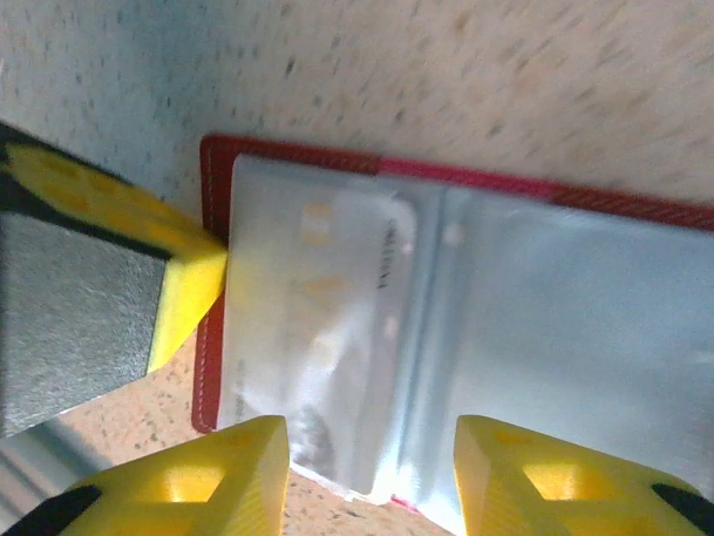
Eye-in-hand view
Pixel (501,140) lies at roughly 0.11 m from the camera.
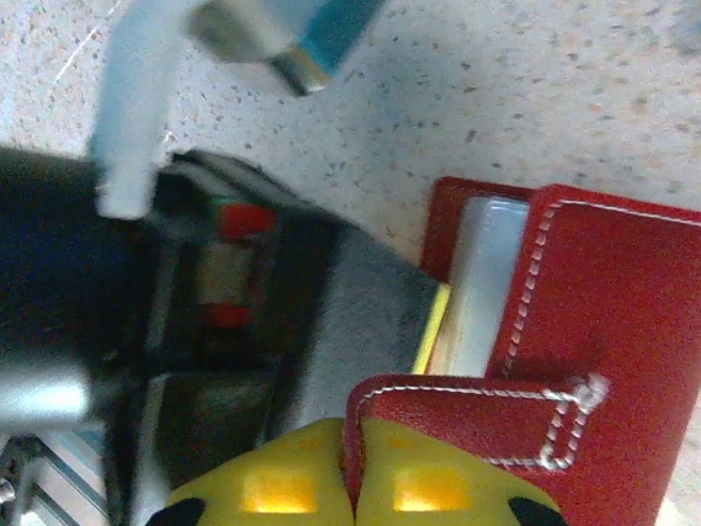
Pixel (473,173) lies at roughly 0.16 m from the camera.
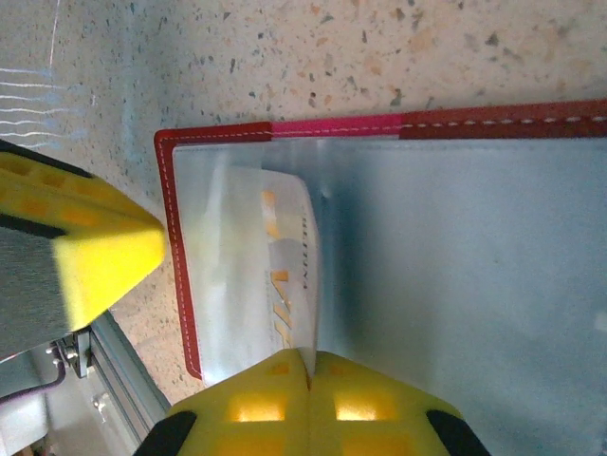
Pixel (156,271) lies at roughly 0.19 m from the camera.
